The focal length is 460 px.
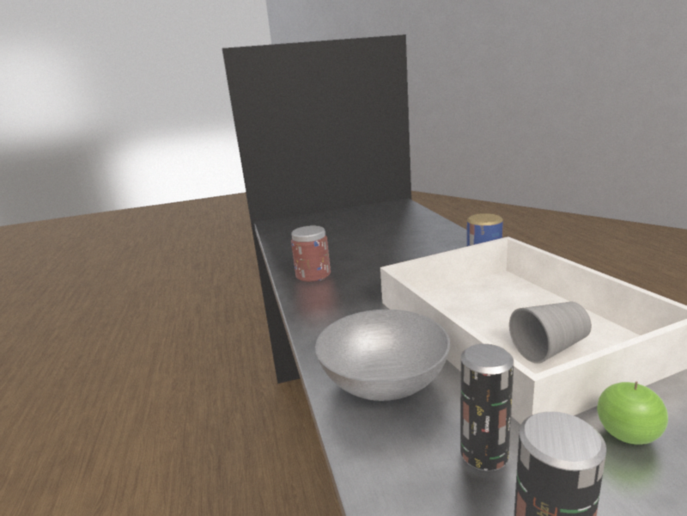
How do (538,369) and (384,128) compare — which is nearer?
(538,369)

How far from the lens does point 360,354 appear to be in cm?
71.8

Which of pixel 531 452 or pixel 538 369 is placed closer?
pixel 531 452

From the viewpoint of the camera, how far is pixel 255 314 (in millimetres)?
2312

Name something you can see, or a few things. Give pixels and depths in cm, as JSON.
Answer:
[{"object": "cup", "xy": [556, 324], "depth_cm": 64.3}, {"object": "can", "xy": [485, 406], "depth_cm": 47.1}, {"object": "bowl", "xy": [383, 353], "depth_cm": 72.2}, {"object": "jar", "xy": [310, 254], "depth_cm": 99.8}]

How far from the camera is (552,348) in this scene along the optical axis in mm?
636

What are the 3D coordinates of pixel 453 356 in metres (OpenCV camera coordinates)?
(0.164, 0.147, 0.686)

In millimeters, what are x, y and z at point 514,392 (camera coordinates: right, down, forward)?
(210, 165, 565)

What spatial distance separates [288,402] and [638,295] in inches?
48.53

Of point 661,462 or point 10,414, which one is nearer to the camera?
point 661,462

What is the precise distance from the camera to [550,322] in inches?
25.21

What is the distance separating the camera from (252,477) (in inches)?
52.89

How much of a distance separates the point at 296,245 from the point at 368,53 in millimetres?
781

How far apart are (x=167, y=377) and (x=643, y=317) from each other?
1.692 meters

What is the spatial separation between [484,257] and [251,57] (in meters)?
0.917

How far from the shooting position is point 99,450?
1505 millimetres

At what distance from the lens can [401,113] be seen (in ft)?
5.042

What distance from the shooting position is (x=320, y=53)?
1410 mm
